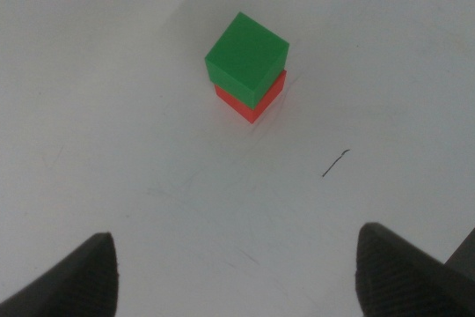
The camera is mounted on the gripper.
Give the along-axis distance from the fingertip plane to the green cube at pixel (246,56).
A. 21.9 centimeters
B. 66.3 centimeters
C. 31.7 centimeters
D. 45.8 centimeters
A.
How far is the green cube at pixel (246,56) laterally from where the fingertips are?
Right: 1.2 centimeters
